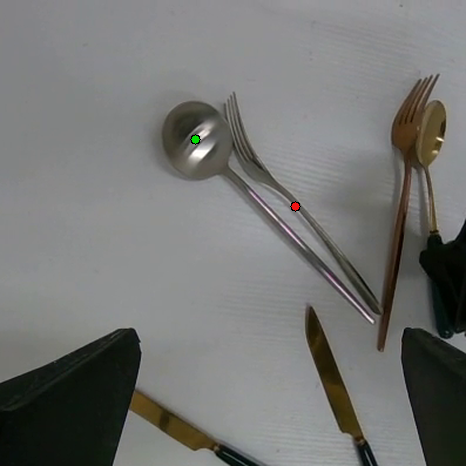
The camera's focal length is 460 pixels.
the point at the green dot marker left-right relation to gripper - left
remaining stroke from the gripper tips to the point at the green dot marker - 18.3 cm
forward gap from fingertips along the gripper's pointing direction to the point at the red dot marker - 17.9 cm
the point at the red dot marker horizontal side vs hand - right
